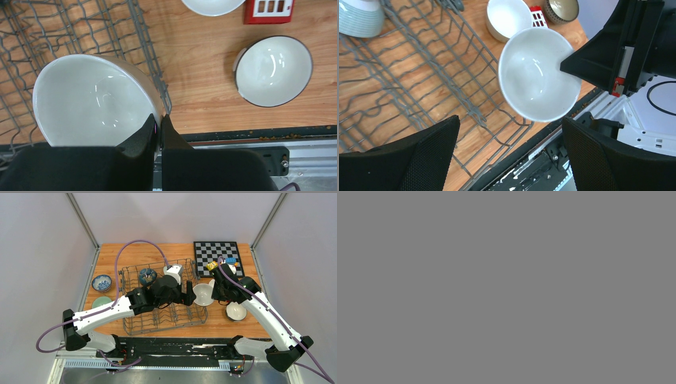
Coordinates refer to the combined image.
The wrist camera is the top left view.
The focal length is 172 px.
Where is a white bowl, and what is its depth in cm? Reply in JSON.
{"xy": [95, 103], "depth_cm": 18.3}
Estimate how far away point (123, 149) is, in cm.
7.2
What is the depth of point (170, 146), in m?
0.034
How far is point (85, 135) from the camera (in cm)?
17.6
